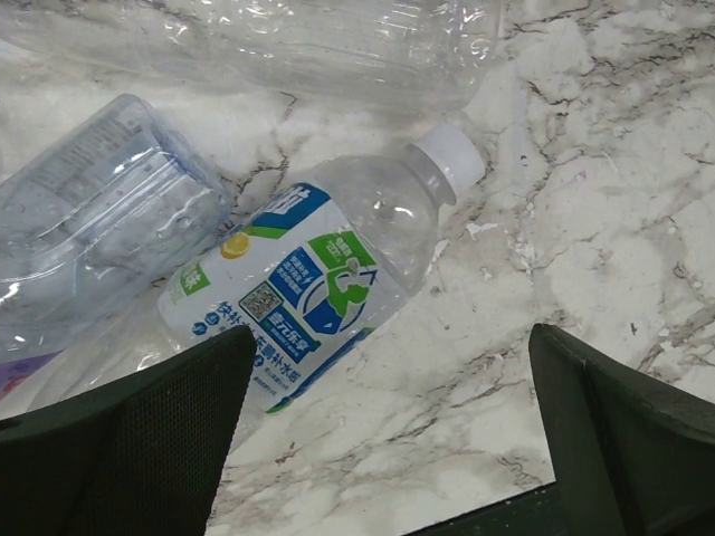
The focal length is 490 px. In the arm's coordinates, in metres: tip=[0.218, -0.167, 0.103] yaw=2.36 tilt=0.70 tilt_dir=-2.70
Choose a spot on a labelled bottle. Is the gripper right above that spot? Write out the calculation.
Labelled bottle: at (316, 270)
Spot straight below the gripper: (369, 305)
Error right in the picture ≈ -0.018 m
Error up in the picture ≈ 0.014 m
Picture right, in the arm's axes = (cos(yaw), sin(yaw)) = (cos(2.36), sin(2.36)) = (-0.710, 0.704)
Picture up, in the arm's axes = (-sin(yaw), cos(yaw)) = (-0.704, -0.710)
Move = error right × picture right + error up × picture up = -0.018 × (-0.710, 0.704) + 0.014 × (-0.704, -0.710) = (0.003, -0.023) m
New position = tip + move = (0.218, -0.167) + (0.003, -0.023) = (0.221, -0.190) m
Length of the move = √(0.003² + (-0.023)²) = 0.023 m
Lined up (within 0.02 m)? 0.023 ≥ 0.02, so no
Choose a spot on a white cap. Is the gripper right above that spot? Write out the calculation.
White cap: at (447, 145)
Spot straight below the gripper: (369, 305)
Error right in the picture ≈ 0.038 m
Error up in the picture ≈ 0.059 m
Picture right, in the arm's axes = (cos(yaw), sin(yaw)) = (cos(2.36), sin(2.36)) = (-0.710, 0.704)
Picture up, in the arm's axes = (-sin(yaw), cos(yaw)) = (-0.704, -0.710)
Move = error right × picture right + error up × picture up = 0.038 × (-0.710, 0.704) + 0.059 × (-0.704, -0.710) = (-0.069, -0.015) m
New position = tip + move = (0.218, -0.167) + (-0.069, -0.015) = (0.149, -0.182) m
Length of the move = √((-0.069)² + (-0.015)²) = 0.071 m
Lined up (within 0.02 m)? 0.071 ≥ 0.02, so no
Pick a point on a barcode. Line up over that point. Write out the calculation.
Barcode: at (260, 300)
Spot straight below the gripper: (369, 305)
Error right in the picture ≈ -0.038 m
Error up in the picture ≈ 0.004 m
Picture right, in the arm's axes = (cos(yaw), sin(yaw)) = (cos(2.36), sin(2.36)) = (-0.710, 0.704)
Picture up, in the arm's axes = (-sin(yaw), cos(yaw)) = (-0.704, -0.710)
Move = error right × picture right + error up × picture up = -0.038 × (-0.710, 0.704) + 0.004 × (-0.704, -0.710) = (0.024, -0.030) m
New position = tip + move = (0.218, -0.167) + (0.024, -0.030) = (0.242, -0.197) m
Length of the move = √(0.024² + (-0.030)²) = 0.038 m
Lined up before moving (within 0.02 m)? 0.038 ≥ 0.02, so no
